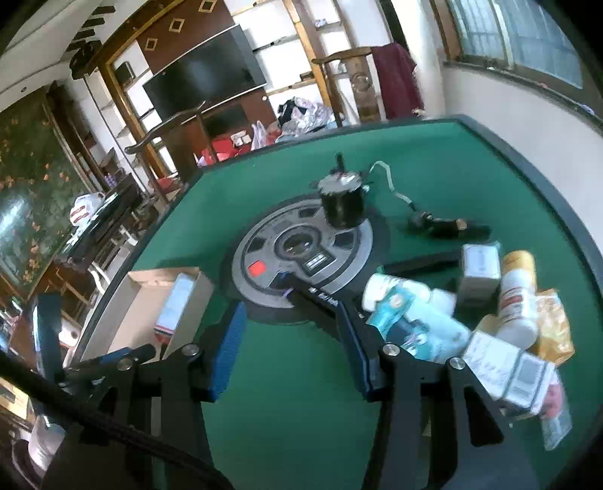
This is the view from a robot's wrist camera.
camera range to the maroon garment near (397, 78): 0.776 metres
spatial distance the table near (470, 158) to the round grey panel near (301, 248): 0.349 metres
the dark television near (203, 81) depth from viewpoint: 1.631 metres
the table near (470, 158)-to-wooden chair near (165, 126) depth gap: 0.463 metres
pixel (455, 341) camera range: 0.119 metres
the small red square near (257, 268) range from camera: 0.291 metres
